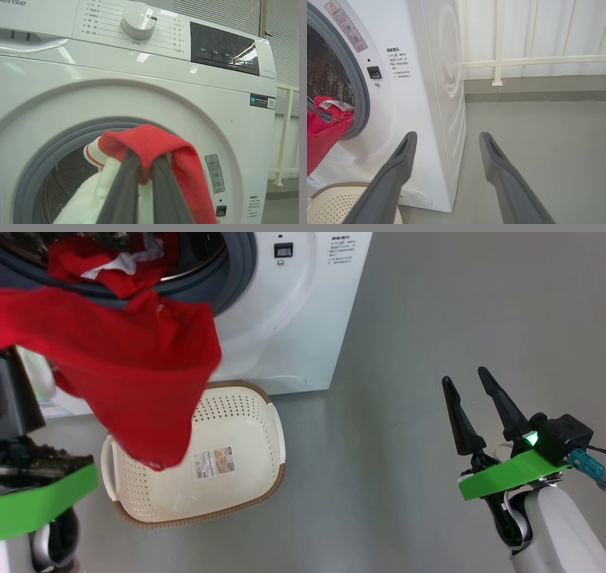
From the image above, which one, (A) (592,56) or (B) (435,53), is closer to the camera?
(B) (435,53)

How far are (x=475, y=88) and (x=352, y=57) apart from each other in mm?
807

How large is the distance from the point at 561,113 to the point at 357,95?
35.26 inches

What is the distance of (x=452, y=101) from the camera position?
0.421 m

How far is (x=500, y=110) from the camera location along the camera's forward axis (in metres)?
0.896

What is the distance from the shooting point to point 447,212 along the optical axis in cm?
44.8

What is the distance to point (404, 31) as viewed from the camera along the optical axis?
197mm

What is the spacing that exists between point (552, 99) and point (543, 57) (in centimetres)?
24.3

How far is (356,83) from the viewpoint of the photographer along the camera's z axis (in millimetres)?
269

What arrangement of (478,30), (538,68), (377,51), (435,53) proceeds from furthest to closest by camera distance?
1. (538,68)
2. (478,30)
3. (435,53)
4. (377,51)

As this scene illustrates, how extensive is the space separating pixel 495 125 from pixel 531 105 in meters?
0.265

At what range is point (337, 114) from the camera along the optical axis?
39.6 cm

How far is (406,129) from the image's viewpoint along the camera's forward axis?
0.289 m

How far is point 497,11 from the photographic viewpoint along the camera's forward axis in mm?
781

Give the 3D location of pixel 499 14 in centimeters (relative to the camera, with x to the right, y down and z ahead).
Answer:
(21.5, -48.9, 78.3)

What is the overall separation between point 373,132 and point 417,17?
0.257 metres

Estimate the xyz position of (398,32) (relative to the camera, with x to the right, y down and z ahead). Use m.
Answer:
(-0.077, -0.106, 0.198)

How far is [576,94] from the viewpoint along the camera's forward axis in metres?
0.884

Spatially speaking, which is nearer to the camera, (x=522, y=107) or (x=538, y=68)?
(x=522, y=107)

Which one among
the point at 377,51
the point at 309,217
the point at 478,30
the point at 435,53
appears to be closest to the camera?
the point at 377,51

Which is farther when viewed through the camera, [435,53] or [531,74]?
[531,74]

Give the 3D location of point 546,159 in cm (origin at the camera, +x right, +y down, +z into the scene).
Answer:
(32.6, 17.5, 59.6)

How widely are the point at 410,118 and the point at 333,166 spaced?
34.1 centimetres
